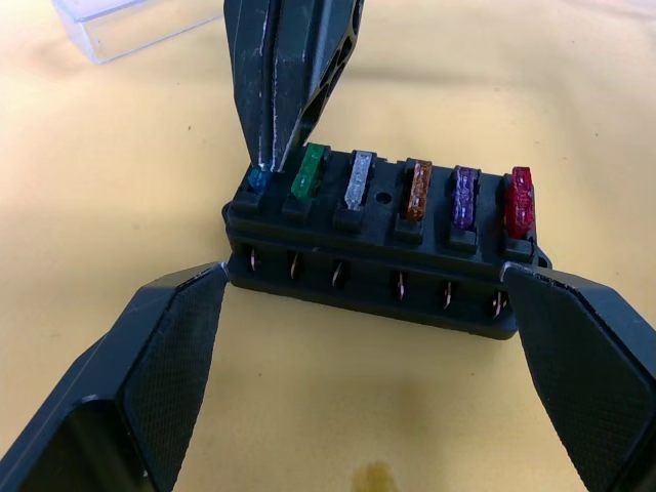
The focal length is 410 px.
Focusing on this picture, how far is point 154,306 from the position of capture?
7.1 centimetres

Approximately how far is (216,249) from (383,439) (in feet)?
0.27

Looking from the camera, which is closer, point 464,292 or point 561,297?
point 561,297

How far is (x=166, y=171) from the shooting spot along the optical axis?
6.42 inches

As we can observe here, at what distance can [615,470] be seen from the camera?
6.2 centimetres

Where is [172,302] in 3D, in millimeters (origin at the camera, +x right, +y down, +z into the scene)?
(-28, 10, 73)

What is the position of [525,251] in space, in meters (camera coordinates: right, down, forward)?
(0.054, 0.002, 0.109)

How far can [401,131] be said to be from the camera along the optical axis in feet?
0.58

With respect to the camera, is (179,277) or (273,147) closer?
(179,277)

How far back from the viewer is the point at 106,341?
0.06 meters

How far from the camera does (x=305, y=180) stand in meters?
0.12

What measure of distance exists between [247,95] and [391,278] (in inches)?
2.59

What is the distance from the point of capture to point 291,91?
104 millimetres

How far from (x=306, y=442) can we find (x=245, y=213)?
66mm

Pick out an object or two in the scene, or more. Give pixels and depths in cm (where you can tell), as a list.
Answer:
- small fuses [418, 192]: 11.6 cm
- clear cover [132, 24]

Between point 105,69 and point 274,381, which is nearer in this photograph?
point 274,381

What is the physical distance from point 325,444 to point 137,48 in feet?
0.69

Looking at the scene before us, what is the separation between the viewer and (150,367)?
0.06 meters
